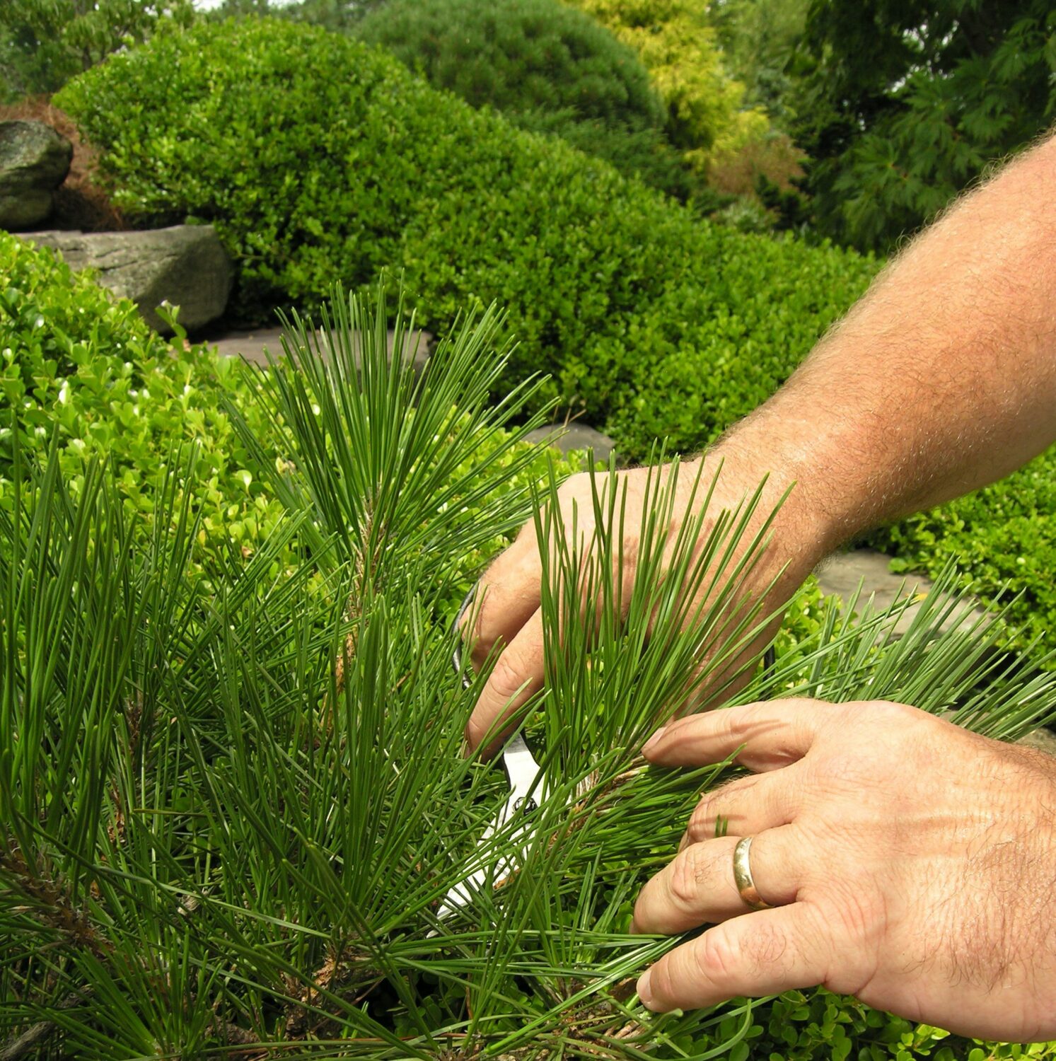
Input: How far off is the gray rock seen at [154, 267] from whoever took this picture?
Output: Roughly 3.23 m from the viewpoint.
